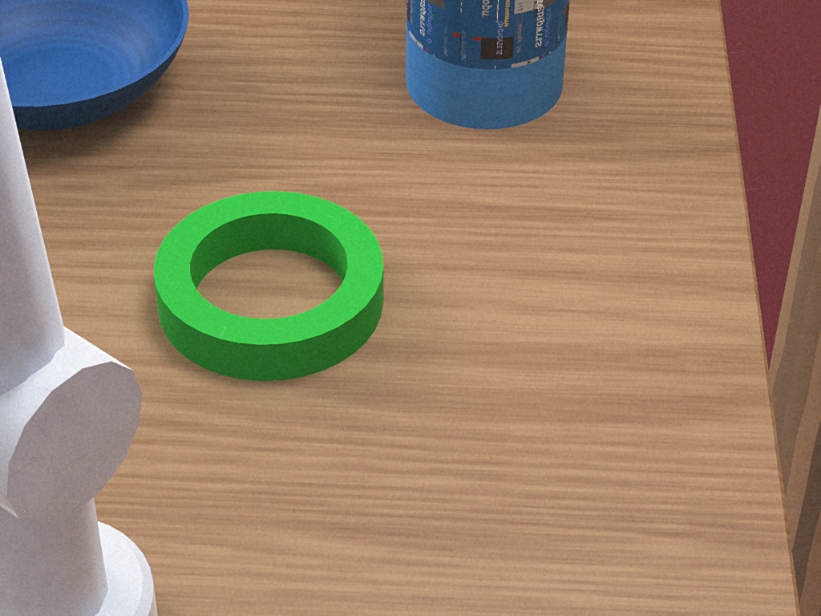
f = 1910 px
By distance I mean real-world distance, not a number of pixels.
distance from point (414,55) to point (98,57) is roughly 18.2 cm
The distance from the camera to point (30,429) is 64.6 cm.
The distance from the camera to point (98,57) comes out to 107.7 cm.
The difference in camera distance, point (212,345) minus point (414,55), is -14.7 cm.
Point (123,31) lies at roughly 108.3 cm from the camera.
